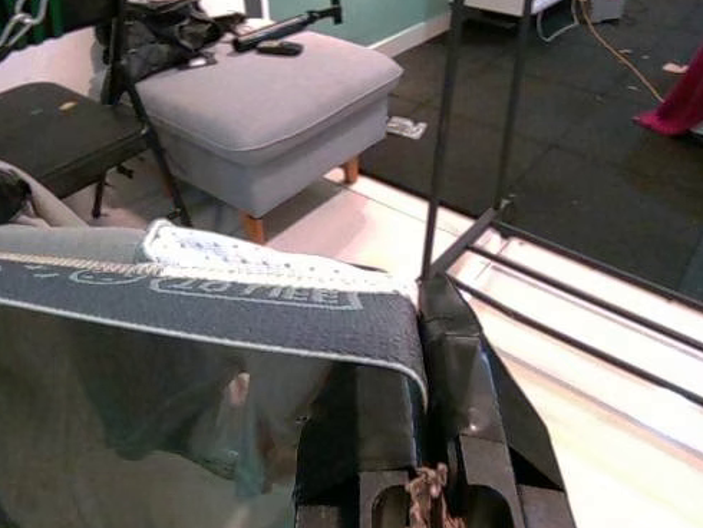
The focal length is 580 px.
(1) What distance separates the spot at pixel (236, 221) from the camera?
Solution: about 53.9 in
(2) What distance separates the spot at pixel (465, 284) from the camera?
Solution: about 46.6 in
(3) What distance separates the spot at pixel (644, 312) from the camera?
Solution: about 45.4 in
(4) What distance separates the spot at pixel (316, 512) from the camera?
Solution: about 2.5 in
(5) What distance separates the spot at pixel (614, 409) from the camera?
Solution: about 38.9 in
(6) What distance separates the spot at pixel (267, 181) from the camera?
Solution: about 44.8 in
